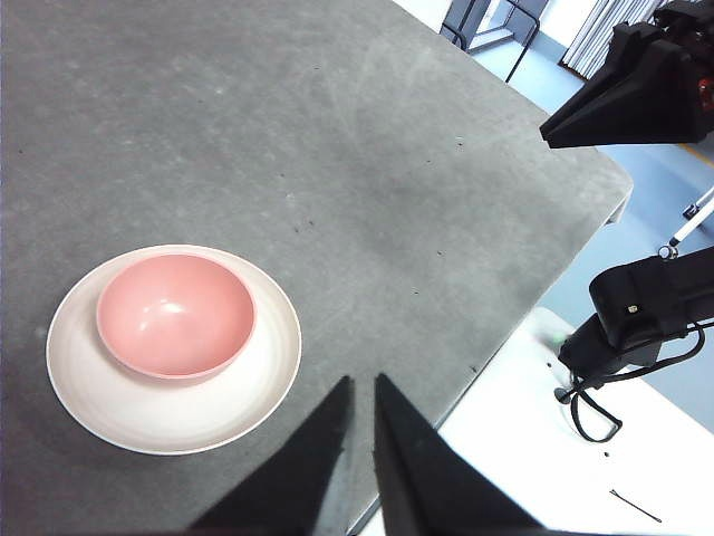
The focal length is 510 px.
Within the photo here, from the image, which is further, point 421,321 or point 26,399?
point 421,321

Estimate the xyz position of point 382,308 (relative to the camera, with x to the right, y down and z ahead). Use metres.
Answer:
(0.018, 0.044, 0.555)

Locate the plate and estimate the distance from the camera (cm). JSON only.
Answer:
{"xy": [169, 413], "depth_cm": 41.1}

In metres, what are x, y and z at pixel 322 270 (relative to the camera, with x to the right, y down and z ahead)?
(-0.047, 0.002, 0.562)

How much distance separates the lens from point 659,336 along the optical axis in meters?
0.483

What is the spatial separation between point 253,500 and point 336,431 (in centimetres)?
2.3

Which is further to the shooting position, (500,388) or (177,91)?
(177,91)

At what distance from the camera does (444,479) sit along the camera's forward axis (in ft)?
0.254

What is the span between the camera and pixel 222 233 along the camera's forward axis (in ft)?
1.809

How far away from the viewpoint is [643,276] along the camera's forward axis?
49.1 centimetres

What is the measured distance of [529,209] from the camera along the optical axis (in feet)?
2.517

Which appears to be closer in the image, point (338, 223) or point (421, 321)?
point (421, 321)

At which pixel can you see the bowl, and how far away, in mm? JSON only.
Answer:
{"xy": [175, 315], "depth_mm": 469}

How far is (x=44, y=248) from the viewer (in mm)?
477

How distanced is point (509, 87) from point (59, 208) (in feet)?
2.739

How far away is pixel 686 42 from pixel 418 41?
79.7 centimetres

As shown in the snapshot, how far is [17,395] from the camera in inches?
15.43

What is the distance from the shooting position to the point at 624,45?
1.032 feet

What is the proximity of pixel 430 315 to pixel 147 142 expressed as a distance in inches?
15.33
